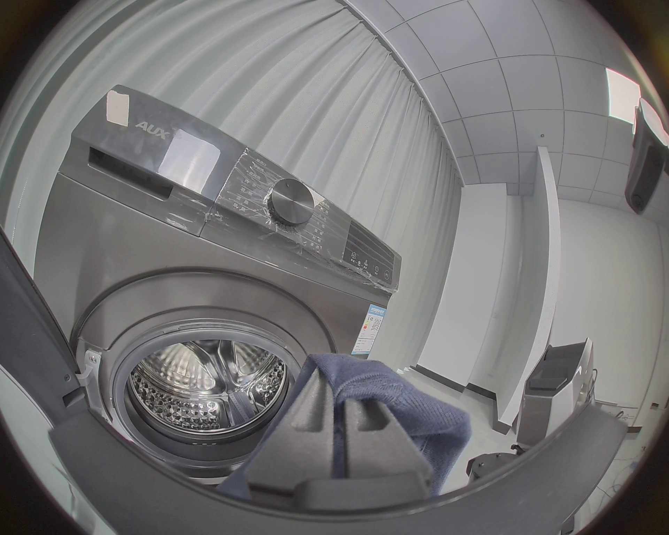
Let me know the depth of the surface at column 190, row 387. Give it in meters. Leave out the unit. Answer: 0.38
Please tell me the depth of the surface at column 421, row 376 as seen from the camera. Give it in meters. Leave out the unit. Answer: 1.97
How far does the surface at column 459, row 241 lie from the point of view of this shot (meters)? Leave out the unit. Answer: 2.29
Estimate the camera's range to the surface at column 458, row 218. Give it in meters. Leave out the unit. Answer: 2.40
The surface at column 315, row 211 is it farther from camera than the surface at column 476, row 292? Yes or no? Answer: no
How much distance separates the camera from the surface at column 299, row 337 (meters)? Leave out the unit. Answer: 0.28
